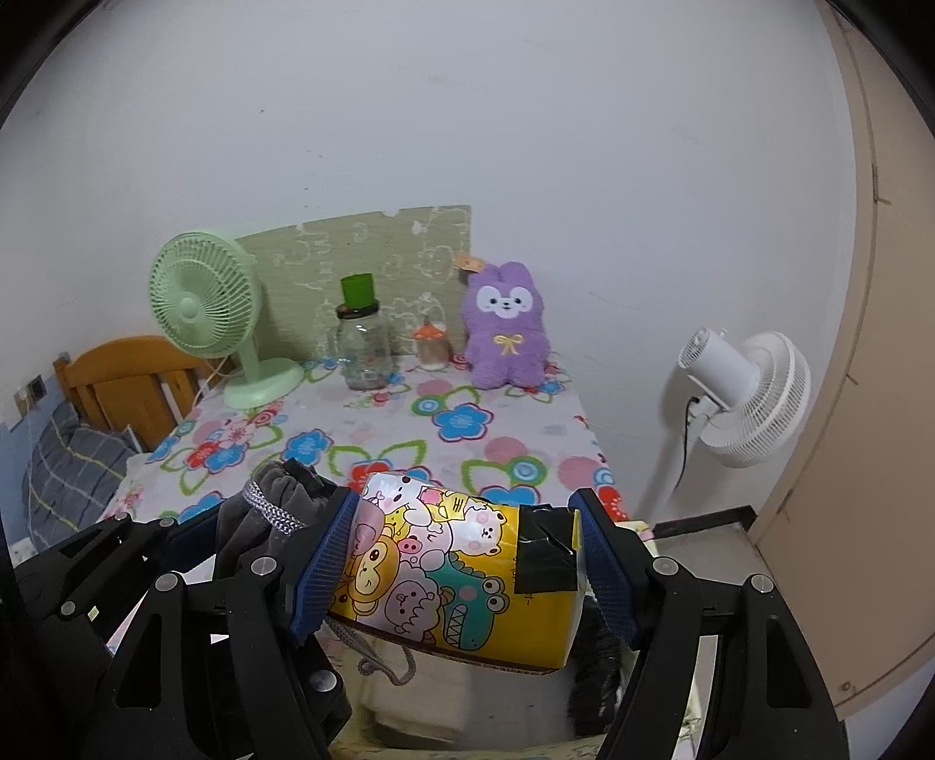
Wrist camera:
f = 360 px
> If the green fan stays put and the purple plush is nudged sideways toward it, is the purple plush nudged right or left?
left
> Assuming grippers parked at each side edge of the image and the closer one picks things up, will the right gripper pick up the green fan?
no
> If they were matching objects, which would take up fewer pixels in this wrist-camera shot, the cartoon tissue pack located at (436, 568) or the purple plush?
the purple plush
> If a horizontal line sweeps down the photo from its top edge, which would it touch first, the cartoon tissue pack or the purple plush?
the purple plush
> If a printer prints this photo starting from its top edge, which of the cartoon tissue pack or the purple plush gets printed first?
the purple plush
